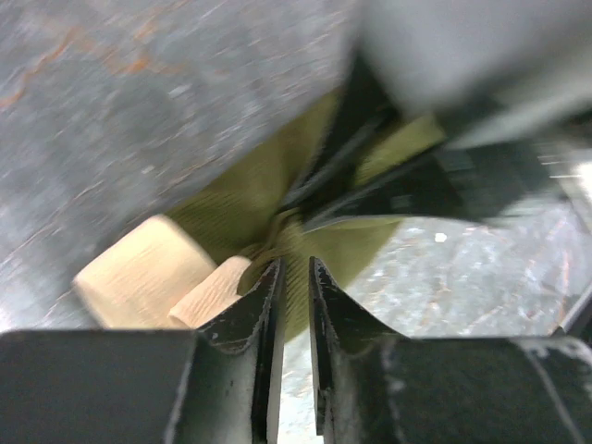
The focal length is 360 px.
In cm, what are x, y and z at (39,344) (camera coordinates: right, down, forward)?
(-2.5, 1.1, 3.4)

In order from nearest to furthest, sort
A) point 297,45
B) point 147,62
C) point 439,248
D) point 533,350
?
point 533,350 → point 147,62 → point 297,45 → point 439,248

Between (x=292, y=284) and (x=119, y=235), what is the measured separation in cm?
7.8

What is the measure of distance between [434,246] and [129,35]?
8.61 inches

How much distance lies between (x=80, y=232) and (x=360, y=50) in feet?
0.398

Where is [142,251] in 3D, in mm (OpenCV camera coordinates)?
(-62, 11, 141)

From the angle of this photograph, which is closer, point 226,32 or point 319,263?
point 319,263

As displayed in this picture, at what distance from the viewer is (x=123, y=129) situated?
0.150 meters

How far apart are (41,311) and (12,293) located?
11 mm

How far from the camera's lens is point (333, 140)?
136mm

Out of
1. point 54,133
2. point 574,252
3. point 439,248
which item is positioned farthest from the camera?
point 574,252

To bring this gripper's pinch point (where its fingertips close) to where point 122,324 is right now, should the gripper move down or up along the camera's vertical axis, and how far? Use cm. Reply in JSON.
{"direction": "down", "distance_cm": 2.0}

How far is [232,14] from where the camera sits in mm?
181

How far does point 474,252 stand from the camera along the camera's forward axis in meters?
0.282

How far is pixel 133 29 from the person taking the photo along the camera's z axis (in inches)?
6.09

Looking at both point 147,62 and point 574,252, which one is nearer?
point 147,62

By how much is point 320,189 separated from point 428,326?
0.465 feet

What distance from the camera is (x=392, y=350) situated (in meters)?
0.033

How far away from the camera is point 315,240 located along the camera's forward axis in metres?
0.186

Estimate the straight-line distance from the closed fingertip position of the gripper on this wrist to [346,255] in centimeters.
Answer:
5.9

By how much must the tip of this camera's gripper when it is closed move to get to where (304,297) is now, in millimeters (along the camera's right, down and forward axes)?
(3, 17, 27)

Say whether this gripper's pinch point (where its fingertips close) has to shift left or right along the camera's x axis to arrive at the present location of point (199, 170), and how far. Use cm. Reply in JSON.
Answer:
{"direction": "left", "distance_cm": 4.5}

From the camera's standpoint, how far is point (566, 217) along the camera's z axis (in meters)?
0.378

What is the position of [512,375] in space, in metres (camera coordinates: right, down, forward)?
(0.019, 0.013, 0.032)

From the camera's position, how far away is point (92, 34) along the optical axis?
0.146m

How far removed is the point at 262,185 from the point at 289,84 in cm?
6.2

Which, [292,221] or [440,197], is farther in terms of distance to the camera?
[292,221]
